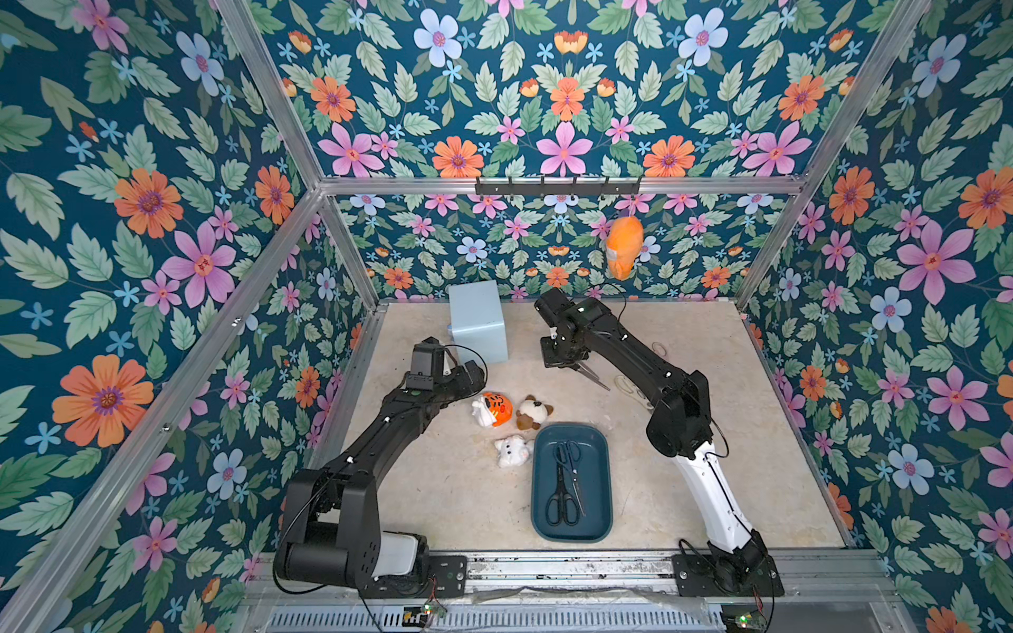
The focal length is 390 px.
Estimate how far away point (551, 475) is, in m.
0.88
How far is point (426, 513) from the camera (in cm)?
83.3
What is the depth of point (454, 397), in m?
0.79
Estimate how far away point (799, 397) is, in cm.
101.8
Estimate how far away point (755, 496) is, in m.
0.85
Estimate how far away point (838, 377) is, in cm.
88.9
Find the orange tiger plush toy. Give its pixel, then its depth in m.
(491, 409), 0.924 m
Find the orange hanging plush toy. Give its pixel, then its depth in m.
(626, 235), 0.984 m
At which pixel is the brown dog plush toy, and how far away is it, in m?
(531, 413), 0.944 m
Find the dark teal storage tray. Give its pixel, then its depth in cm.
(596, 438), 87.7 cm
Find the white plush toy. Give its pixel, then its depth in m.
(513, 450), 0.880 m
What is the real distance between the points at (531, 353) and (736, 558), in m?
0.66
